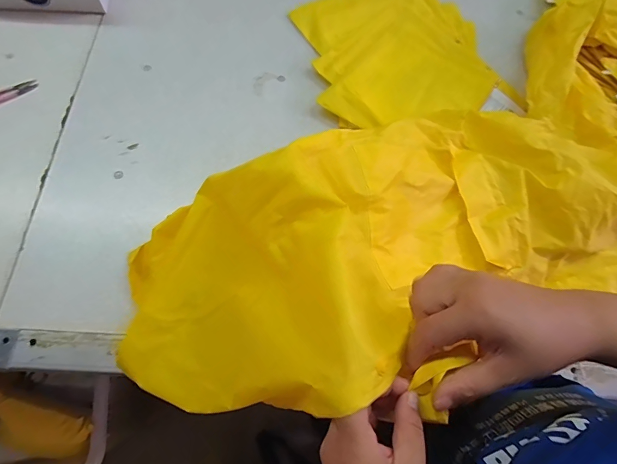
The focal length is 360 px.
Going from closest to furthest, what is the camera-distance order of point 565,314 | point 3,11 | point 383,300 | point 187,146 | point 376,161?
point 565,314 < point 383,300 < point 376,161 < point 187,146 < point 3,11

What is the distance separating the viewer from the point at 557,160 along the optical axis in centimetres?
49.5

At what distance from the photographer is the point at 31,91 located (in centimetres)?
62.0

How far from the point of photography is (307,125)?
61.5 cm

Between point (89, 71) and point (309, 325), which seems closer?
point (309, 325)

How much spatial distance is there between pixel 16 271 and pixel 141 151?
0.813 ft

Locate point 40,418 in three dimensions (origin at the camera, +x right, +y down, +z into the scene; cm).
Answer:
(-60.2, 41.8, 80.7)

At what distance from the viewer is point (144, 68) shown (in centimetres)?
63.9

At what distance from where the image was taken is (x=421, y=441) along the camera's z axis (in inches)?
9.74

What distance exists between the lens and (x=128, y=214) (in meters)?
0.546

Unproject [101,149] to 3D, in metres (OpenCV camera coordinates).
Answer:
(-0.341, -0.136, 0.578)

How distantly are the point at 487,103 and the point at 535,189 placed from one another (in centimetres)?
22.8

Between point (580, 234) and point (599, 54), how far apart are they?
1.475 feet

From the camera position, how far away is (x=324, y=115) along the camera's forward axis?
0.619 m

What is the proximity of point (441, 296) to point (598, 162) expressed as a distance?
43.9 centimetres

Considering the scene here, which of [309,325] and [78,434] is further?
[78,434]

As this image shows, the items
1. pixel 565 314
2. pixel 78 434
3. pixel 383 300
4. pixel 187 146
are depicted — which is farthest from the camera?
pixel 78 434

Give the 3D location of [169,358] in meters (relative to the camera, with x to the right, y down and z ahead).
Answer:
(-0.161, 0.146, 0.415)

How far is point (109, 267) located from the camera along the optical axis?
52.2cm

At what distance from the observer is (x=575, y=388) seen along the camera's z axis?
0.390 m

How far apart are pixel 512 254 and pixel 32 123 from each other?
789 millimetres

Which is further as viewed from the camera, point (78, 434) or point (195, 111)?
point (78, 434)

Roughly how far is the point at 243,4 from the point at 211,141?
333 mm
